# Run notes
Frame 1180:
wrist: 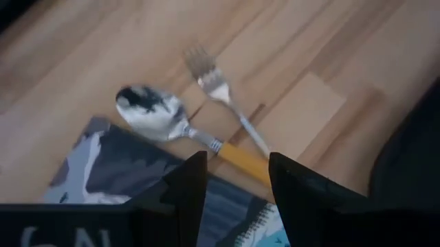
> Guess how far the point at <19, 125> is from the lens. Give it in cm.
19.6 centimetres
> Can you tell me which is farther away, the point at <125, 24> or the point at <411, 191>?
the point at <125, 24>
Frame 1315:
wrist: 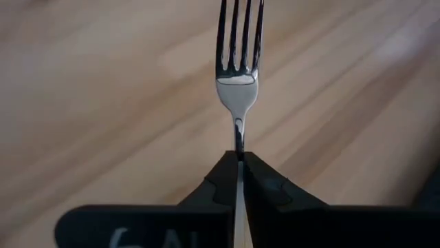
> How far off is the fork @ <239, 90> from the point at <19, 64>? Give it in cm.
12.4 centimetres
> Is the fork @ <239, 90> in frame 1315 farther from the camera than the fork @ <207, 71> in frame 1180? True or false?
false
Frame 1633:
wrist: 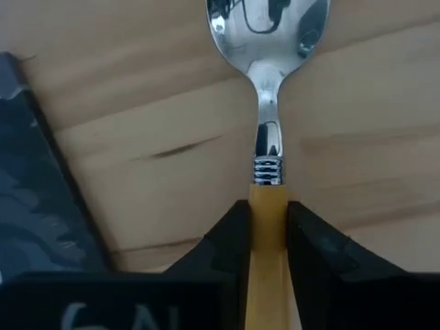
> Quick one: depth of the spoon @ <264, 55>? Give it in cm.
9.8 centimetres
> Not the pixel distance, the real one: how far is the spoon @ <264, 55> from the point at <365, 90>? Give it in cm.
4.1 centimetres
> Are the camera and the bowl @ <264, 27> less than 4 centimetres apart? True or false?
false
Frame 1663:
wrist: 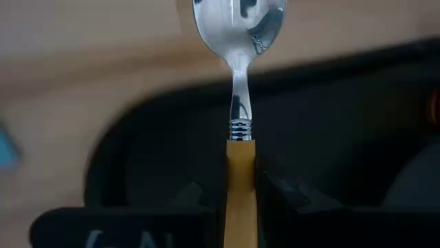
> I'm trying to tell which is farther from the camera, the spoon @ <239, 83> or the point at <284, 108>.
the point at <284, 108>
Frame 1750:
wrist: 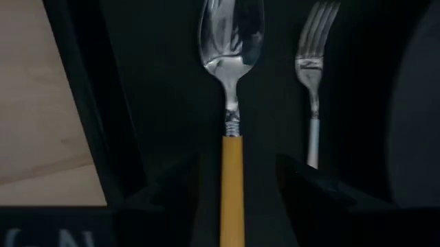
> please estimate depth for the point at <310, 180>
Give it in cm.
7.5 centimetres
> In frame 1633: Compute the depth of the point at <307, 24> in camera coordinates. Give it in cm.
9.5 centimetres
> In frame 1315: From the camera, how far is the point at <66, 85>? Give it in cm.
12.8 centimetres
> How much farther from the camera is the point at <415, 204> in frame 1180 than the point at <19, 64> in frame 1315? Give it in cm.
5.1 centimetres
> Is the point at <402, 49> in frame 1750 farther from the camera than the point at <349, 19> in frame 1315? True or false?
false
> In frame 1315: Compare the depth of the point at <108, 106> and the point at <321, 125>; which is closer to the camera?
the point at <108, 106>
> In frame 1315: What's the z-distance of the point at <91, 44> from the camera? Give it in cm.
13.7 centimetres
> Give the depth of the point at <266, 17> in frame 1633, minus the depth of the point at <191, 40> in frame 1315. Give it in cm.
-6.3 centimetres
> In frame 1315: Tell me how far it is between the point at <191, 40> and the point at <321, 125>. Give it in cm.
11.9 centimetres
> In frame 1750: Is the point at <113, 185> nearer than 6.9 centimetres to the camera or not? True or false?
false
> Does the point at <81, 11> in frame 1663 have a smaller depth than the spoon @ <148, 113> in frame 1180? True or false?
true
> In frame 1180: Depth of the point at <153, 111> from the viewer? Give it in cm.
18.7 centimetres
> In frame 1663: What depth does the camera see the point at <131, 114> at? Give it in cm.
15.2 centimetres
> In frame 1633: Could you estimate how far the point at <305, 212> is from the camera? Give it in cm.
9.3 centimetres
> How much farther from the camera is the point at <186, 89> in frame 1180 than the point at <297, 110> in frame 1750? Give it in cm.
2.6 centimetres
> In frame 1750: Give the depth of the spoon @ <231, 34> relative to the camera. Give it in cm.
13.8 centimetres
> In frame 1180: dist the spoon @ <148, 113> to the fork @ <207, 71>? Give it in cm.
6.3 centimetres
